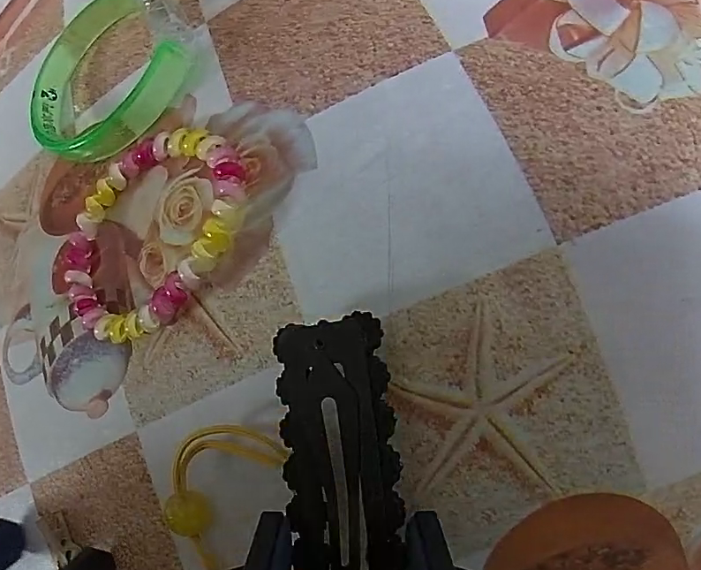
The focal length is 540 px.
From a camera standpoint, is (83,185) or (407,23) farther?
(83,185)

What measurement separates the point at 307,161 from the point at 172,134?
0.048 metres

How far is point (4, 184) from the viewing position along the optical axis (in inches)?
8.14

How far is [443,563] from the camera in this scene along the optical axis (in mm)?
93

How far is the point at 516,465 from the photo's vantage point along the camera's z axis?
11.9cm

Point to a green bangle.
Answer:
(113, 74)

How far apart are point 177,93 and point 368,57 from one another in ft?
0.225

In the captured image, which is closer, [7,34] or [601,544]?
[601,544]

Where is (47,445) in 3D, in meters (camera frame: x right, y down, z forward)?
(-0.112, 0.054, 0.171)

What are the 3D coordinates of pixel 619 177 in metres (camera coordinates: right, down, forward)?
(0.066, -0.029, 0.123)

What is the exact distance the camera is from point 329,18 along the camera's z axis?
6.33 inches

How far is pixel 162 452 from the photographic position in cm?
15.3

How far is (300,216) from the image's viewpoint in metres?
0.150

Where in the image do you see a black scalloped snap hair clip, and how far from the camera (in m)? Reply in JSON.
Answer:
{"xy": [342, 472], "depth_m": 0.116}

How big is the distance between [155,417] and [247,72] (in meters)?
0.113

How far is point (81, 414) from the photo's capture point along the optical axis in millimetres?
167

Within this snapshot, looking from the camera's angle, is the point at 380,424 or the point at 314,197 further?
the point at 314,197

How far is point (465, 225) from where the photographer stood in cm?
13.4

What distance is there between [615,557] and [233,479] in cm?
10.4
